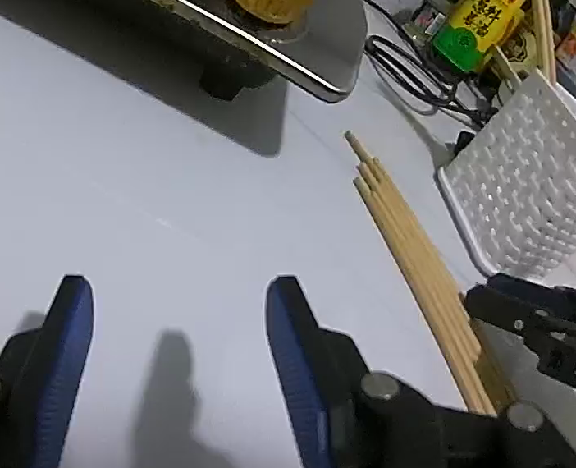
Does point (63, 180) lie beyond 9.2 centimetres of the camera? yes
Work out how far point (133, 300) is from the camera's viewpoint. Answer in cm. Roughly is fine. 17 centimetres
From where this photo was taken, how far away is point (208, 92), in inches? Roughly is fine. 11 inches
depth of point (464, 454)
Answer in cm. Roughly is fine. 8 centimetres
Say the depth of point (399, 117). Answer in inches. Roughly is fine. 16 inches
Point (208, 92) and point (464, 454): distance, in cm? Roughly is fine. 24 centimetres
